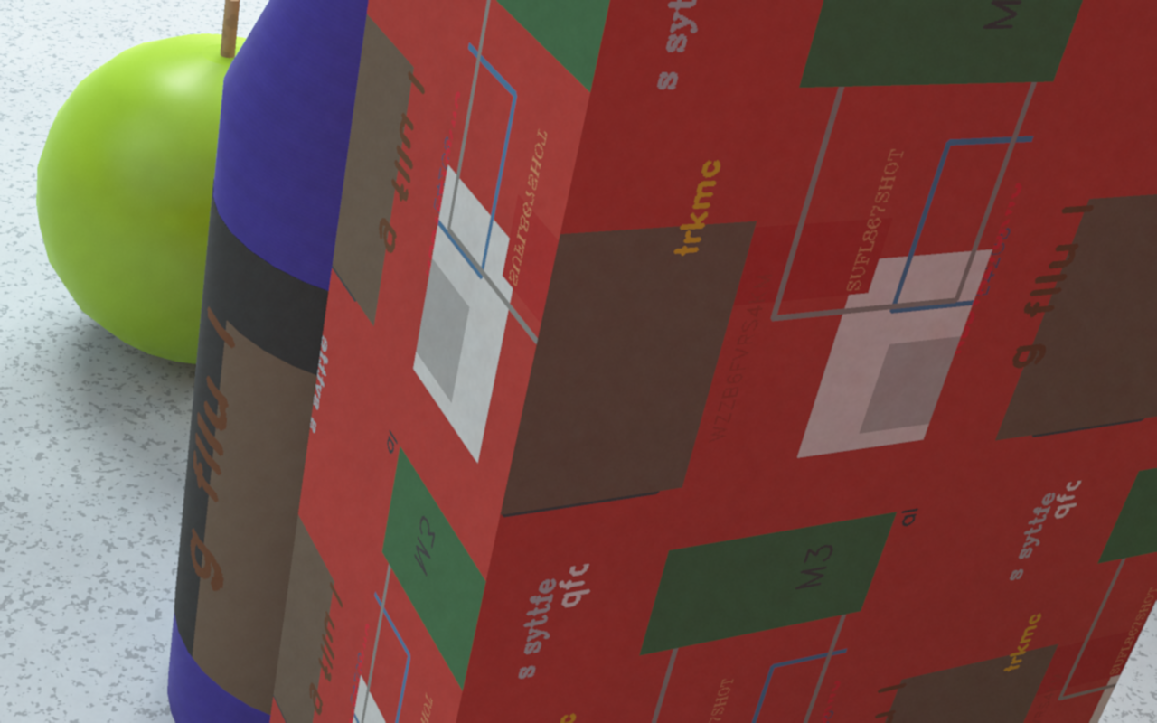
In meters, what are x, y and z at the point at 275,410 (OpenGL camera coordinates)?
(-0.035, -0.006, -0.200)

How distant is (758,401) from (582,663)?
0.031 meters

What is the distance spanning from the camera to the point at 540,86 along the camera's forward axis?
0.134m

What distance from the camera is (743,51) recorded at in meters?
0.132

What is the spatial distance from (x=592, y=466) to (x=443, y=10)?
41 mm

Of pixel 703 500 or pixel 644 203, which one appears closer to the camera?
pixel 644 203

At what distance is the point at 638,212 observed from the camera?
13.6 centimetres

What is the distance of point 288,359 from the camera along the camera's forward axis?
196 mm

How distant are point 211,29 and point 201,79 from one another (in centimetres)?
15.9

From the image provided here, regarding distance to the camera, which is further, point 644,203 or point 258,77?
point 258,77

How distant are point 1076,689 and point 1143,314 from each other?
0.057 meters

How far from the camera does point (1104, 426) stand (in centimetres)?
18.1

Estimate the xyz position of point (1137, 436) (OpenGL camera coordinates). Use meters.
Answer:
(0.059, -0.008, -0.185)

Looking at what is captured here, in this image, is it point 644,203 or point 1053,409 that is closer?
point 644,203

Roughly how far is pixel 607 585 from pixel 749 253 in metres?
0.035

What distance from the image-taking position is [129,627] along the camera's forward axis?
252mm

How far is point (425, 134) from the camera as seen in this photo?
154 millimetres

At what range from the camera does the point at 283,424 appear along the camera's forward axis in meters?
0.200

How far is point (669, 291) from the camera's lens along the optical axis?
142 millimetres

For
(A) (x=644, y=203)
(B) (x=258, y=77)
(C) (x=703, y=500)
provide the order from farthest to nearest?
(B) (x=258, y=77) → (C) (x=703, y=500) → (A) (x=644, y=203)

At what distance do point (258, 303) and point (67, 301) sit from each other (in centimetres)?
13.8

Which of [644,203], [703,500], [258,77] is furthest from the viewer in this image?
[258,77]

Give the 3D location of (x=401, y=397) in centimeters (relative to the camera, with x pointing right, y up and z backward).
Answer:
(-1.7, -0.3, -16.5)
